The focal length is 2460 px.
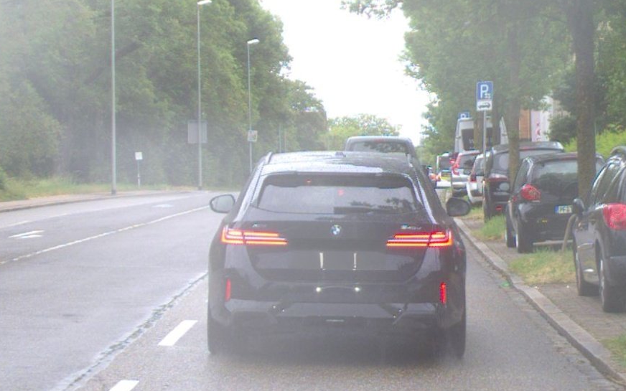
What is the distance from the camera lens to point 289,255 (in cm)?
1681

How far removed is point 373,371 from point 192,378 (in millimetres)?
1242

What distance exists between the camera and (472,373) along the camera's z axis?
1682cm

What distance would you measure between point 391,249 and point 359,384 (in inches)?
39.5

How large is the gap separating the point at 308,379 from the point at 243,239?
1.06 metres

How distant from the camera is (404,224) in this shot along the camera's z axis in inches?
661

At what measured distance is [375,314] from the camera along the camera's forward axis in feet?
55.1

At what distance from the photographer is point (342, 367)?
55.9 ft

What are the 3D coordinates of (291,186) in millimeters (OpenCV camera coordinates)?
(-150, -63, 16982)

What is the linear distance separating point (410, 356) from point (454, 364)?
1.51 metres

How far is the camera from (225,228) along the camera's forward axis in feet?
55.4

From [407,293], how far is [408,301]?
0.10 meters

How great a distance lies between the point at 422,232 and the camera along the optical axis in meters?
16.8

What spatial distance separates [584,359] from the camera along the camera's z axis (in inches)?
719

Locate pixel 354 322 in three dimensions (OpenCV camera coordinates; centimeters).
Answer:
(29, 86, 1681)

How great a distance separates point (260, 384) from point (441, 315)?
1435 mm

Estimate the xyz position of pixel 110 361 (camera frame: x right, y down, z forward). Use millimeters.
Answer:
(-1408, 1145, 17099)

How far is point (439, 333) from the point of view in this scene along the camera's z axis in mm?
16951
